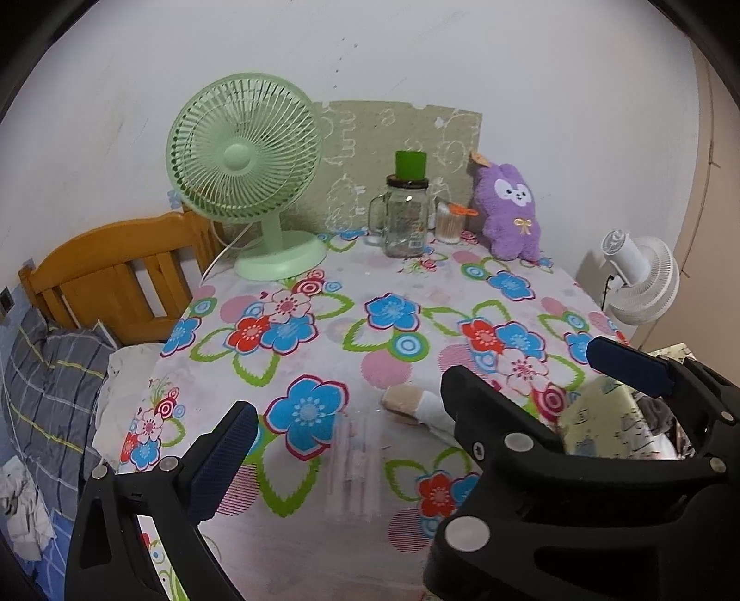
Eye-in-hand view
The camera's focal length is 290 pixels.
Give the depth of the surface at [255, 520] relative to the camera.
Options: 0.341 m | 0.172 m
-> 0.172 m
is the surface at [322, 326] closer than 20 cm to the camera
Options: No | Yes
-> No
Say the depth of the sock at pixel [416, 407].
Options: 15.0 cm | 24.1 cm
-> 24.1 cm
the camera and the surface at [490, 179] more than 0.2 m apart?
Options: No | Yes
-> Yes
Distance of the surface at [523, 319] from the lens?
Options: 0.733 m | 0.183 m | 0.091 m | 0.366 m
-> 0.366 m
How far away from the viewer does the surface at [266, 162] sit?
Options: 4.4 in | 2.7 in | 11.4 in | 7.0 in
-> 11.4 in
